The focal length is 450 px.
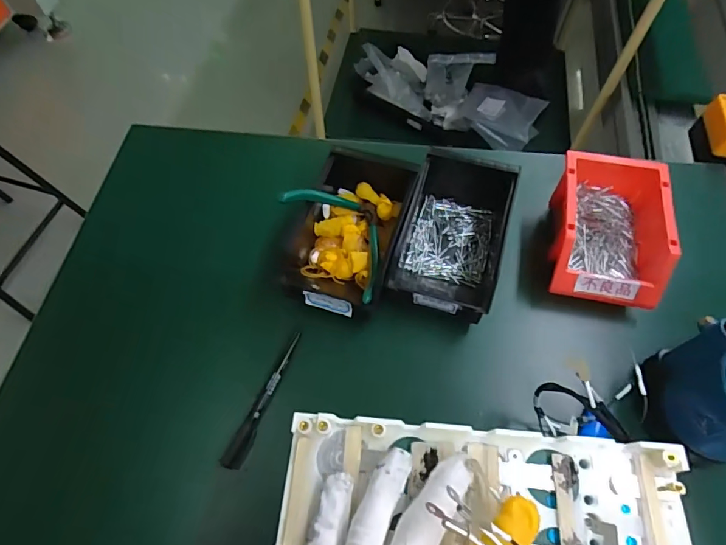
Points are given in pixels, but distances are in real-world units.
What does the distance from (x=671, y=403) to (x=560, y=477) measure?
201 mm

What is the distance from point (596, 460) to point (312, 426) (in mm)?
177

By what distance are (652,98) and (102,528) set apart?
5.044 feet

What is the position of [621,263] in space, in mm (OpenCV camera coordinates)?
(282, -10, 490)

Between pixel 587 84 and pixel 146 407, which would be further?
pixel 587 84

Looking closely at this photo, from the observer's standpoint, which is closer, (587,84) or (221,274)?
(221,274)

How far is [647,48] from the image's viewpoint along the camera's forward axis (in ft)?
3.999

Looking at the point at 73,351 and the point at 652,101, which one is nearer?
the point at 73,351

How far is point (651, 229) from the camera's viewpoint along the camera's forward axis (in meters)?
0.481

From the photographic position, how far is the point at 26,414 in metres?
0.481

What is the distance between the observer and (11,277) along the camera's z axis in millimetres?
1296

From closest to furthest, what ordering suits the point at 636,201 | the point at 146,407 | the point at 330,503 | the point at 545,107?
the point at 330,503 → the point at 636,201 → the point at 146,407 → the point at 545,107

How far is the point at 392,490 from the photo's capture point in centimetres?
25.1

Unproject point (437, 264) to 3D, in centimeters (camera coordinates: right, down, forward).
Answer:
(8.5, -0.9, 51.2)

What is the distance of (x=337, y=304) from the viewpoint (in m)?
0.463

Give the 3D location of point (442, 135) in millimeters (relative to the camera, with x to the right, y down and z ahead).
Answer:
(261, -451, 1475)

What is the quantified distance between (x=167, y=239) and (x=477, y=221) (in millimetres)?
460

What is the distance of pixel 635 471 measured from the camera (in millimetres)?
273

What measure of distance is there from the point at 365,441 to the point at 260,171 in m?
0.646

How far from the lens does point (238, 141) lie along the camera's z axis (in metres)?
0.794

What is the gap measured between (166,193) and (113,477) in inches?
15.87

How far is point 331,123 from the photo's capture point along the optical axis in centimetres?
160.7

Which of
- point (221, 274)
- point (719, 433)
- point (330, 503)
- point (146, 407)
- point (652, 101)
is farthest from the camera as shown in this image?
point (652, 101)
